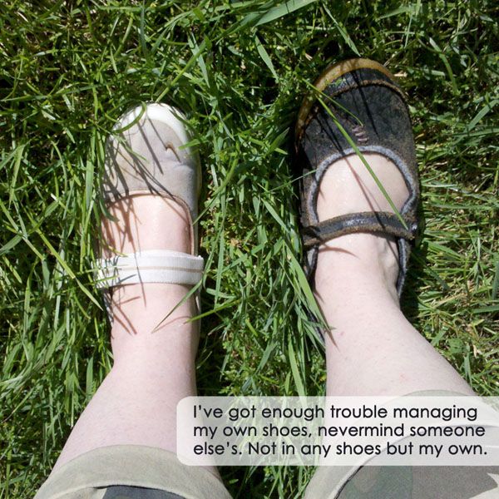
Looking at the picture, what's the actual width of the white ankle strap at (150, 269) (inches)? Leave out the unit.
1.0
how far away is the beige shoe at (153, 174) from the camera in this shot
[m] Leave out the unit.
0.722
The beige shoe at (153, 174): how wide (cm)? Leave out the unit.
8.0
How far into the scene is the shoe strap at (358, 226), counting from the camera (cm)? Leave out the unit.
70.5
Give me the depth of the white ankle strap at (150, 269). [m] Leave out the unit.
0.699
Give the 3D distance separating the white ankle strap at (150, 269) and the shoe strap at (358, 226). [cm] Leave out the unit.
17.6
